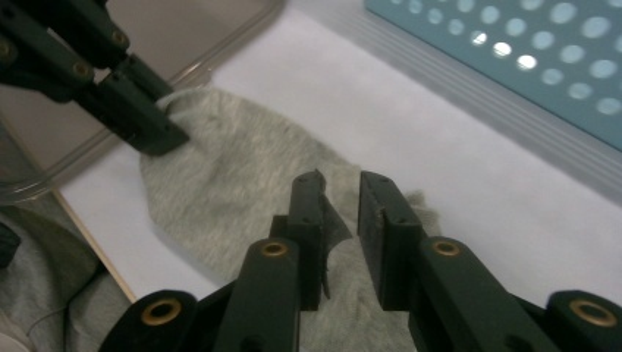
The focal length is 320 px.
- range to pixel [59, 261]: 29 cm
- measured depth of pixel [558, 213]: 16 cm
- pixel [508, 106] z distance from camera: 19 cm
- pixel [473, 192] z-depth: 17 cm
- farther from viewpoint pixel [575, 101] vs pixel [135, 121]: Pixel [575, 101]
- pixel [159, 128] depth value: 14 cm
